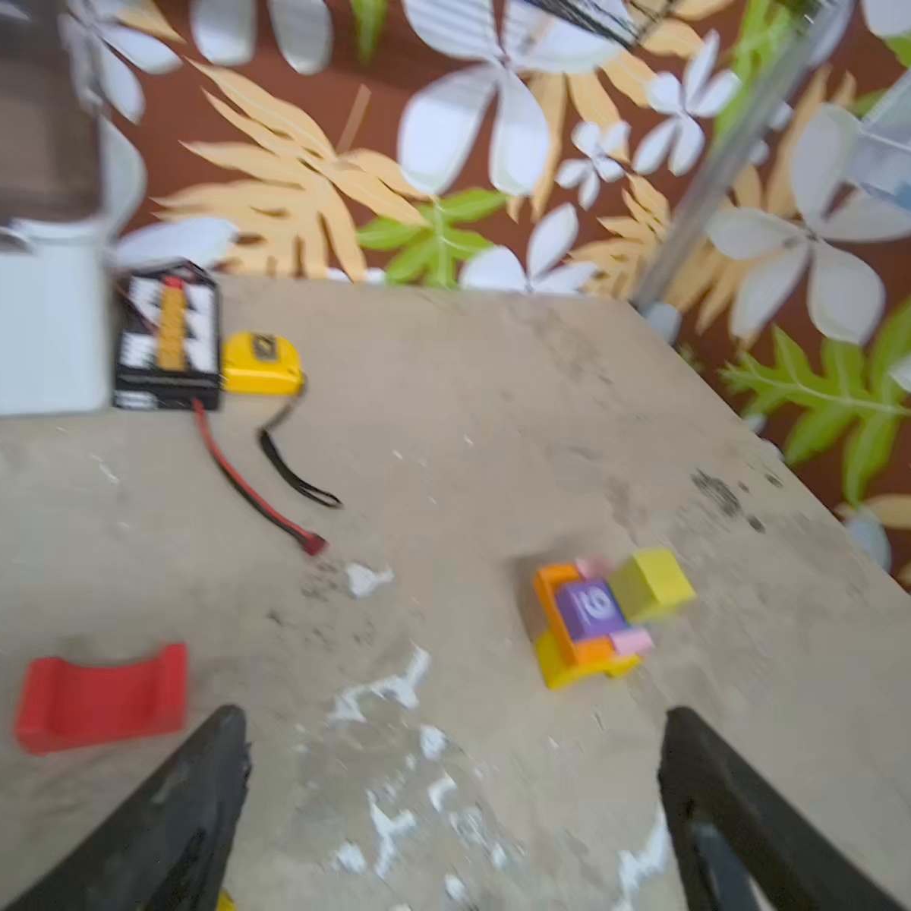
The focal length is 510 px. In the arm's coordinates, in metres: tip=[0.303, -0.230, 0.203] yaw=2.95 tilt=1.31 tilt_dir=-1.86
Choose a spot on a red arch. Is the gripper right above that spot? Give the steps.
Red arch: at (99, 699)
Spot straight below the gripper: below the image
Offset right in the image ≈ -0.106 m
Offset up in the image ≈ 0.067 m
Image right, in the arm's axes = (cos(yaw), sin(yaw)) = (cos(2.95), sin(2.95)) = (-0.982, 0.190)
Image up, in the arm's axes = (-sin(yaw), cos(yaw)) = (-0.190, -0.982)
Move = offset right * image right + offset up * image up = -0.106 * (-0.982, 0.190) + 0.067 * (-0.190, -0.982) = (0.091, -0.086) m
New position = tip + move = (0.303, -0.230) + (0.091, -0.086) = (0.394, -0.316) m
Length of the move = sqrt(0.091^2 + (-0.086)^2) = 0.125 m
Lined up (within 0.02 m)? 0.125 >= 0.02, so no
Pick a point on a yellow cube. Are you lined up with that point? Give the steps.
Yellow cube: at (651, 585)
Spot straight below the gripper: below the image
Offset right in the image ≈ 0.156 m
Offset up in the image ≈ 0.126 m
Image right, in the arm's axes = (cos(yaw), sin(yaw)) = (cos(2.95), sin(2.95)) = (-0.982, 0.190)
Image up, in the arm's axes = (-sin(yaw), cos(yaw)) = (-0.190, -0.982)
Move = offset right * image right + offset up * image up = 0.156 * (-0.982, 0.190) + 0.126 * (-0.190, -0.982) = (-0.177, -0.094) m
New position = tip + move = (0.303, -0.230) + (-0.177, -0.094) = (0.126, -0.324) m
Length of the move = sqrt((-0.177)^2 + (-0.094)^2) = 0.200 m
Lined up (within 0.02 m)? 0.200 >= 0.02, so no
